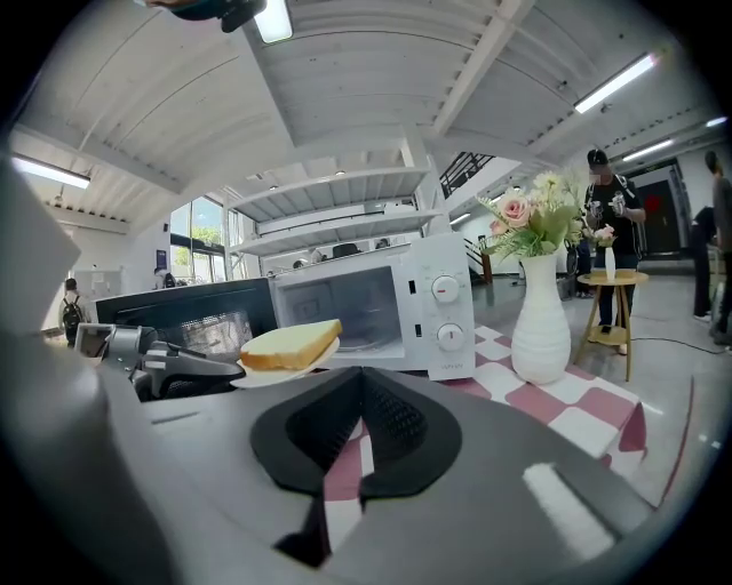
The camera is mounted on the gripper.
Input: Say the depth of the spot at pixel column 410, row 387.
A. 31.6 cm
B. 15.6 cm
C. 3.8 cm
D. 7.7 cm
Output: D
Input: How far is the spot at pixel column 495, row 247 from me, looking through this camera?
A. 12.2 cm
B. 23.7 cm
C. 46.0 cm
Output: B
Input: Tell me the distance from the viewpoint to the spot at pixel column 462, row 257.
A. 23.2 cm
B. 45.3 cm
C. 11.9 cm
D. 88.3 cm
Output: A
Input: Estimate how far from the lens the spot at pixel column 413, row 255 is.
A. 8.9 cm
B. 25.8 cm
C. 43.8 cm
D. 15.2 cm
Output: B
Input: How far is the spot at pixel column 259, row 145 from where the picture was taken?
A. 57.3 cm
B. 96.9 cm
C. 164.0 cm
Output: C
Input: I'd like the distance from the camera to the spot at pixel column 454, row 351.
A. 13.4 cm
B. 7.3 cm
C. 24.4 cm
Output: C
